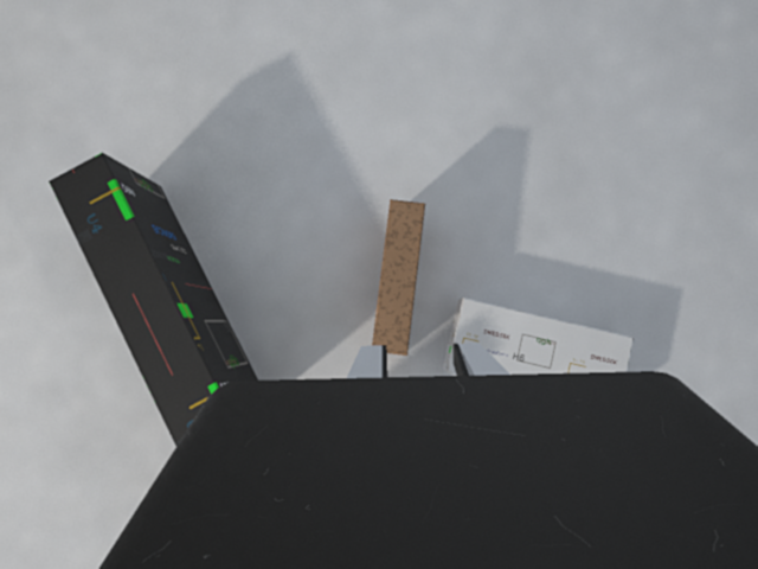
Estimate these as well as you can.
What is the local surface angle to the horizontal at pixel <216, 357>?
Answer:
90 deg.
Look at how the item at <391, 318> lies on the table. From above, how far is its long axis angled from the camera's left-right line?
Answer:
83 deg.
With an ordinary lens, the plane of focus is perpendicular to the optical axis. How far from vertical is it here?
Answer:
85 deg.
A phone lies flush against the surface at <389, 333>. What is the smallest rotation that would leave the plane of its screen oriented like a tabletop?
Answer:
0 deg.
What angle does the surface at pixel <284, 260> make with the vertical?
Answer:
90 deg.
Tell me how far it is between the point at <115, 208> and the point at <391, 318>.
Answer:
14 centimeters.
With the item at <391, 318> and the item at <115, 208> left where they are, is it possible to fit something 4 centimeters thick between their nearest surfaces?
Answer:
Yep.
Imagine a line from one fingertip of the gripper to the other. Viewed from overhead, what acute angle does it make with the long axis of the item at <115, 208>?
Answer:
63 deg.
